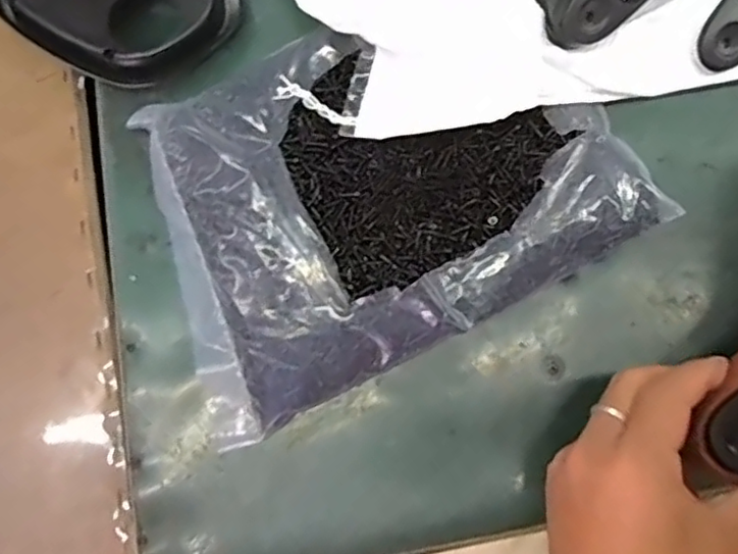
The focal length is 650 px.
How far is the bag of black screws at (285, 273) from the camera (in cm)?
40.0
